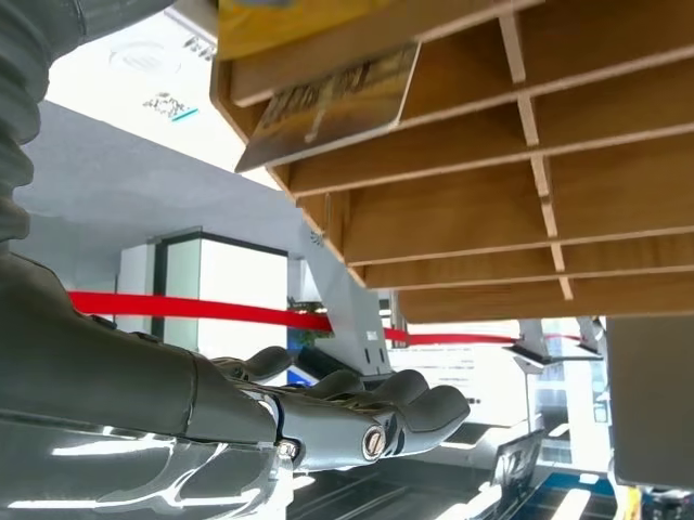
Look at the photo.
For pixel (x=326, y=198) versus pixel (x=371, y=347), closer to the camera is pixel (x=326, y=198).
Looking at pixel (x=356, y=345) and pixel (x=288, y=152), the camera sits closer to pixel (x=288, y=152).
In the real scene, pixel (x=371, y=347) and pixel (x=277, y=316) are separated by 0.33 meters, point to point.
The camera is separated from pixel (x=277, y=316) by 1.38 meters.
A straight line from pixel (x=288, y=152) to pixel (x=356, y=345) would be 1.35 meters long.
